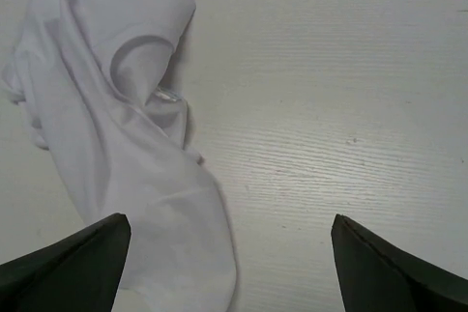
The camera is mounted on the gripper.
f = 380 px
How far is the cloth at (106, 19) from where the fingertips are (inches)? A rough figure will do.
12 in
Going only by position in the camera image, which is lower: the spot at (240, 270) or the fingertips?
the spot at (240, 270)
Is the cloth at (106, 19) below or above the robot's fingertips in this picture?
above
